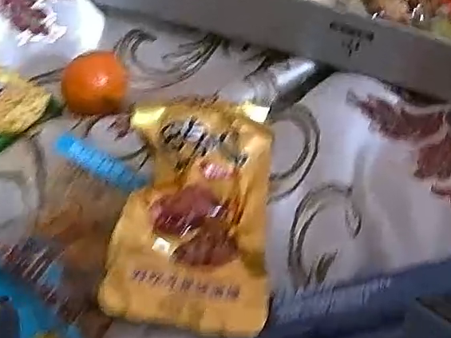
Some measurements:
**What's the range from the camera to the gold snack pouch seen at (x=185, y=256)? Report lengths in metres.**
0.225 m

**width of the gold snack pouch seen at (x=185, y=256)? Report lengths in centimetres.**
5.5 cm

